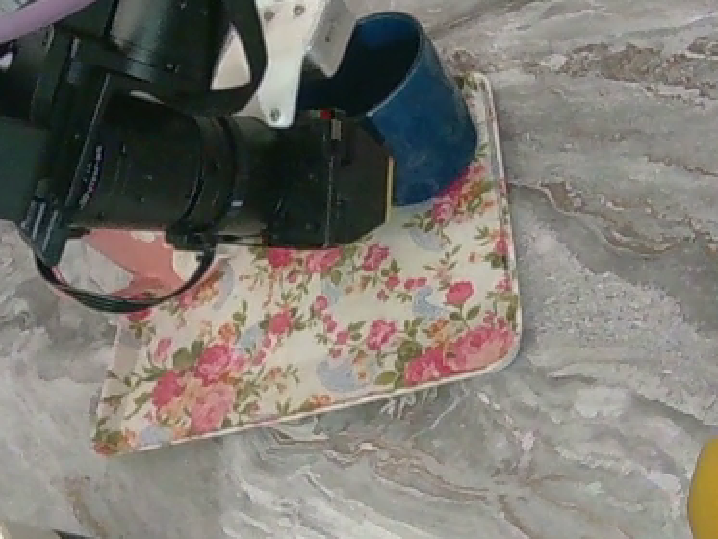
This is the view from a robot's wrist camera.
Q: Would lining up on the floral tray @ 297,332 mean heading right? True or false?
A: False.
Q: sideways offset the dark blue mug @ 378,72 vs gripper
A: It comes to 0.04 m right.
Q: how much further forward from fingertips to the floral tray @ 297,332
A: The floral tray @ 297,332: 0.31 m.
Q: How far forward is the dark blue mug @ 378,72, measured from the fingertips along where the gripper points?
A: Around 0.39 m to go.
